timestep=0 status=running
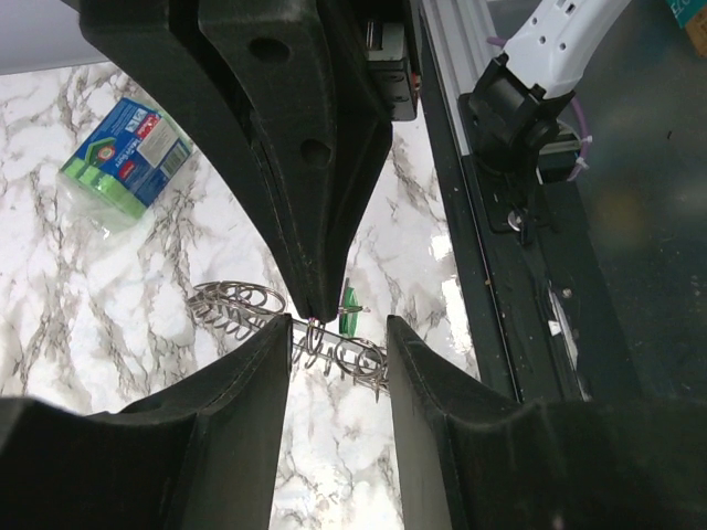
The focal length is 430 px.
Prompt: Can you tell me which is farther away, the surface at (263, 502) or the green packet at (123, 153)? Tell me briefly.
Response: The green packet at (123, 153) is deeper.

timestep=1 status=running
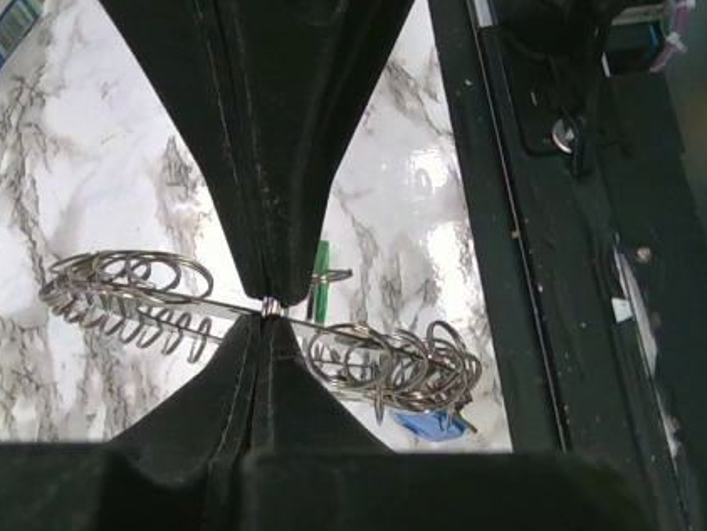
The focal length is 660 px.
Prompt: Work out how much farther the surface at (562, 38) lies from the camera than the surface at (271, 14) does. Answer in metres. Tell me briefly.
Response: The surface at (562, 38) is 0.384 m farther back.

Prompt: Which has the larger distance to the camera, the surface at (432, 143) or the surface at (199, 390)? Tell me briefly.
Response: The surface at (432, 143).

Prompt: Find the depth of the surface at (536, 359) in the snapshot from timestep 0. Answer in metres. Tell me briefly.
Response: Around 0.460 m.

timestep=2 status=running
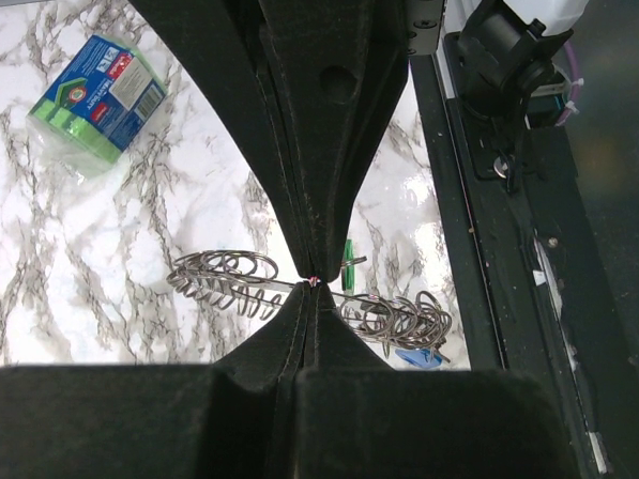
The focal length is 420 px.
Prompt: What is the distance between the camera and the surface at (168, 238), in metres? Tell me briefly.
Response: Its depth is about 0.480 m.

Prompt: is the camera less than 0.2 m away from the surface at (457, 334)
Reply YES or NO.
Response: NO

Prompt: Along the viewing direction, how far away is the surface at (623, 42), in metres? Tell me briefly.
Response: It's 0.507 m away.

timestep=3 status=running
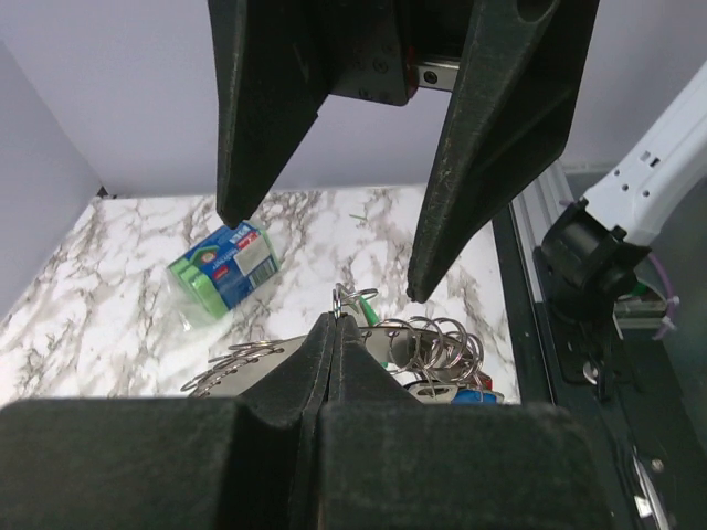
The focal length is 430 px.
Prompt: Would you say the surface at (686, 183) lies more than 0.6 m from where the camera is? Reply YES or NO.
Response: NO

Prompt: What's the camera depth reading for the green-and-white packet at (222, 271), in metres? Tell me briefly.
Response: Estimated at 0.545 m.

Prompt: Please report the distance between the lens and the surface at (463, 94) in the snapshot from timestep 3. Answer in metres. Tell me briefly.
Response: About 0.107 m.

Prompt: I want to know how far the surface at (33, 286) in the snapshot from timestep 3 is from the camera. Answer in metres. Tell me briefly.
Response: 0.667 m or so.

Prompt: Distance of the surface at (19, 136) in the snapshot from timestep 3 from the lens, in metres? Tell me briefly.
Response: The depth is 0.658 m.

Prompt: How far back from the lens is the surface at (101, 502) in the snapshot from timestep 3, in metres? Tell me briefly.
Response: 0.029 m, roughly.

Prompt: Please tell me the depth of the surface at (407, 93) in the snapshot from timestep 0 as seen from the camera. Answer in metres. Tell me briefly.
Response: It's roughly 0.140 m from the lens.

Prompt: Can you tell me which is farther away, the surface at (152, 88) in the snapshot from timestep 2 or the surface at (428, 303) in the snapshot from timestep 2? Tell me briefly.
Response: The surface at (152, 88) in the snapshot from timestep 2, I'd say.

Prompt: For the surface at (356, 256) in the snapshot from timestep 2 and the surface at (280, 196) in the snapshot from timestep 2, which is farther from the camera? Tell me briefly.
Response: Probably the surface at (356, 256) in the snapshot from timestep 2.

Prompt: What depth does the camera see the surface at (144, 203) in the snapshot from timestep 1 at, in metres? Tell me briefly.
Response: 0.467 m or so.

